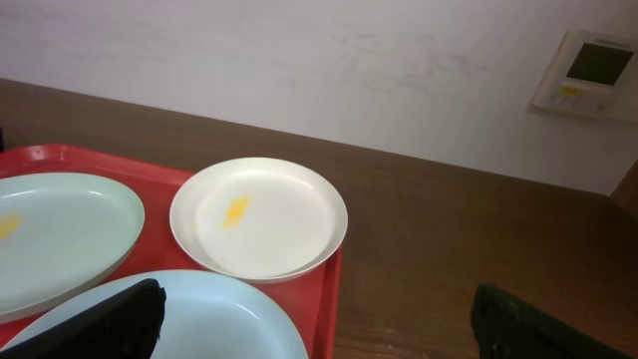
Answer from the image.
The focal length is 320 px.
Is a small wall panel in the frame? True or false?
true
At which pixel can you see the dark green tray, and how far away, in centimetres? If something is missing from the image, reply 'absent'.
absent
